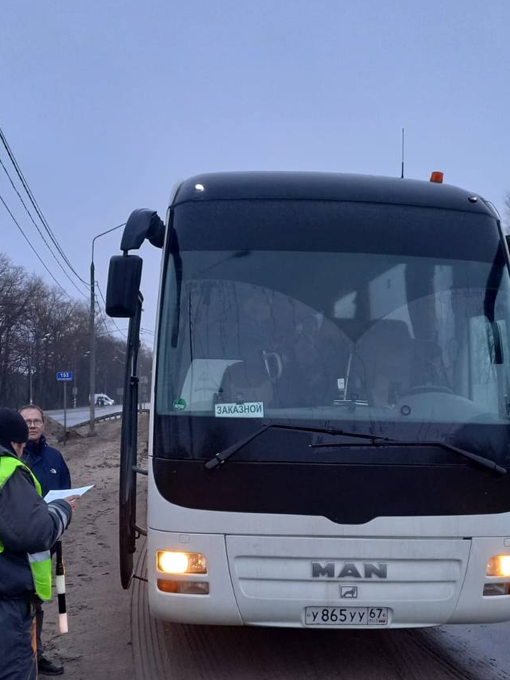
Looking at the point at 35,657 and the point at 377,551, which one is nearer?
the point at 35,657

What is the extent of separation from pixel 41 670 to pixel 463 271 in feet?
12.1

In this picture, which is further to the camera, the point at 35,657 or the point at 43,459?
the point at 43,459

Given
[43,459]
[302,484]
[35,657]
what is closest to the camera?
[35,657]

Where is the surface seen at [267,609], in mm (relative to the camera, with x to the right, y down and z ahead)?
(71, 1534, 4737)

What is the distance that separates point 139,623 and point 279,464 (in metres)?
2.56

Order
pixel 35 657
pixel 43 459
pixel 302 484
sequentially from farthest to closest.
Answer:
1. pixel 43 459
2. pixel 302 484
3. pixel 35 657

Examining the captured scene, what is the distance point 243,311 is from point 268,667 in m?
2.39

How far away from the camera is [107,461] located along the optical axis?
76.0ft

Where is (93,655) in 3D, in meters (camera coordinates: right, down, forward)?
(-1.11, 2.17, 5.67)

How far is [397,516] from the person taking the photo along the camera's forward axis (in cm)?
471

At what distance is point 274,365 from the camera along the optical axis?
4.93m

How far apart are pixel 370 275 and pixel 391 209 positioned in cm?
50

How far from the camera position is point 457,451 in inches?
187

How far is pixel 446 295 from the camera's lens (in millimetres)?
5264

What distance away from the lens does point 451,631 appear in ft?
21.5

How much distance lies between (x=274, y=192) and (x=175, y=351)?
1254 mm

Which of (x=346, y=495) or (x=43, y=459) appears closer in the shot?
(x=346, y=495)

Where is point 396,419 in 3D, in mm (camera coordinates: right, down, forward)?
(810, 458, 4818)

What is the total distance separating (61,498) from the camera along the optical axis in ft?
13.6

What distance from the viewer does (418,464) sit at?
15.5 ft

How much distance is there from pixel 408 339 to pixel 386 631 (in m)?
2.71

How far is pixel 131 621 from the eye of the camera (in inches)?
258
